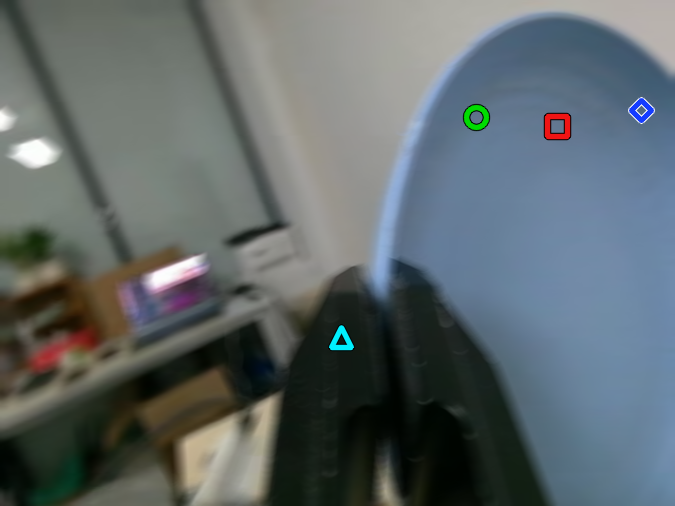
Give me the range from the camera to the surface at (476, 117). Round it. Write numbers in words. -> Twelve centimetres.
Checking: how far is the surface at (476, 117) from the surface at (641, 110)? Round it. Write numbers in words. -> Eight centimetres.
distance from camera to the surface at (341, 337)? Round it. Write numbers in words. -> Seven centimetres.
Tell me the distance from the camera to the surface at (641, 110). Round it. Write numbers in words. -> Sixteen centimetres.
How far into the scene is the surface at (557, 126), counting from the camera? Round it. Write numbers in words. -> Fifteen centimetres.
